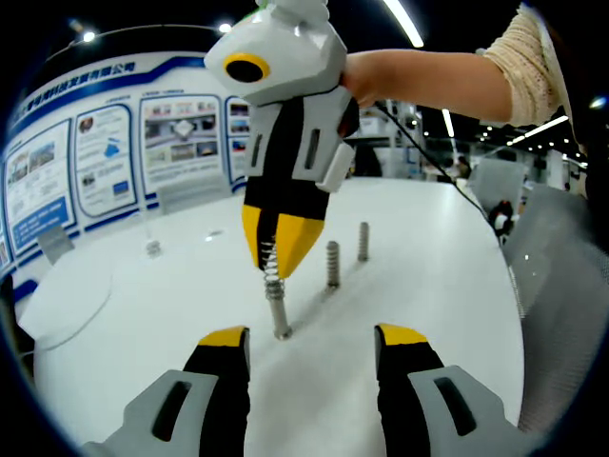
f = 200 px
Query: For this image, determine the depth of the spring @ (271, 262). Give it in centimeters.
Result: Depth: 14.5 cm.
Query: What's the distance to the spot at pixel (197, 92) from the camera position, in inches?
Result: It's roughly 61.7 in from the lens.
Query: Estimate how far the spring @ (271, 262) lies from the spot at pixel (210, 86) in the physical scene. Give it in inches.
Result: Around 98.8 in.
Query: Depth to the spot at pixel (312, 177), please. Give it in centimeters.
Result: Roughly 11.4 cm.
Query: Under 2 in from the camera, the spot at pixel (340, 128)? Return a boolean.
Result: false
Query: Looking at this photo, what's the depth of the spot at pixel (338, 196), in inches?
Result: About 32.6 in from the camera.
